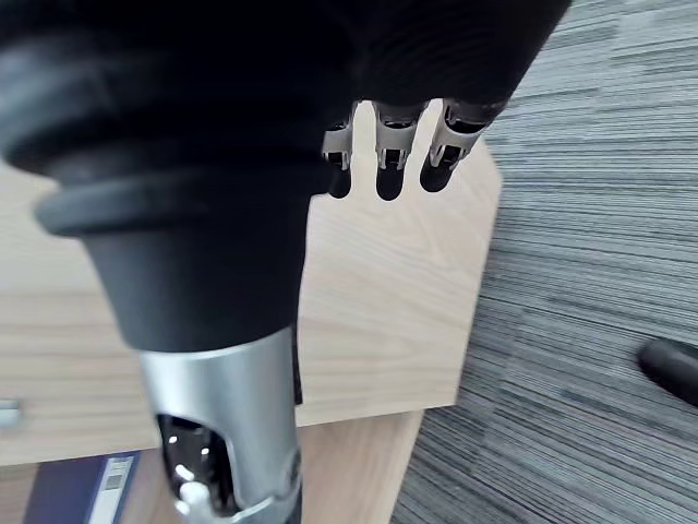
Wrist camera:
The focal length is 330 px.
Prompt: I want to know how far point (521, 386) is from the camera. Measure in cm.
Response: about 57.0 cm

Prompt: I want to know how far point (430, 28) is from the camera. Measure in cm.
Response: about 6.3 cm

Prompt: I want to know how far point (541, 308) is from the camera. Measure in cm.
Response: about 58.3 cm

Prompt: I want to know how far point (579, 200) is from the camera. Measure in cm.
Response: about 59.0 cm

Prompt: I want to know how far point (533, 445) is from the camera. Measure in cm.
Response: about 53.7 cm

Prompt: I want to know how far point (280, 260) is from the camera. Measure in cm.
Response: about 6.5 cm

Prompt: Give the depth of point (31, 182) relative to the camera. Measure in cm.
Response: about 16.9 cm

